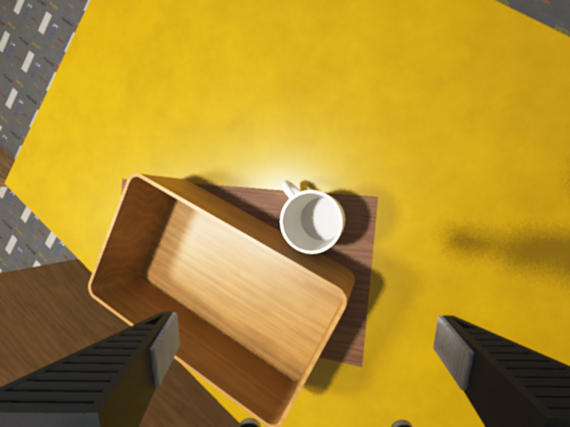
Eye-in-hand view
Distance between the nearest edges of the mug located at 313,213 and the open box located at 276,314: 9 mm
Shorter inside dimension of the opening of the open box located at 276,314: 205 mm
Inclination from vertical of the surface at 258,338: 90 degrees
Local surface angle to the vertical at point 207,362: 0 degrees
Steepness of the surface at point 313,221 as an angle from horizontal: 0 degrees
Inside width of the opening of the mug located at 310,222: 77 mm
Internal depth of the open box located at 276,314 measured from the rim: 106 mm
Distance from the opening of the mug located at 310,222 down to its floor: 78 mm
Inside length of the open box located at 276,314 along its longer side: 350 mm
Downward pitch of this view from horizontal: 72 degrees
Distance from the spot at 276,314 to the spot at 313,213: 178 mm
